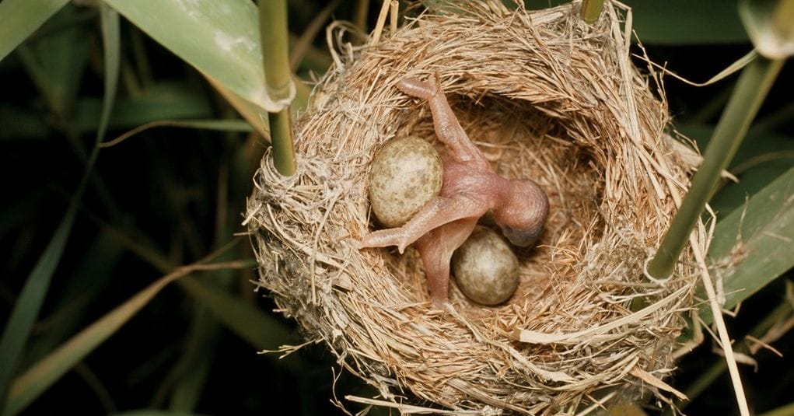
In this image, which is closer: point [487, 136] or point [386, 102]? Answer: point [386, 102]
Please determine how far apart the speckled egg at [403, 180] and point [535, 344] are. Answer: approximately 4.4 centimetres
I want to know how far point [487, 136] is from point [386, 102]. Answer: approximately 4.3 centimetres
How far back from the lens is the speckled egg at [403, 180]? Answer: approximately 21.6 centimetres
Report the depth value at point [535, 344]. Answer: approximately 19.6 centimetres
Tell me how far into the scene point [620, 291] sits, measured from the camera. Answer: approximately 19.7 centimetres
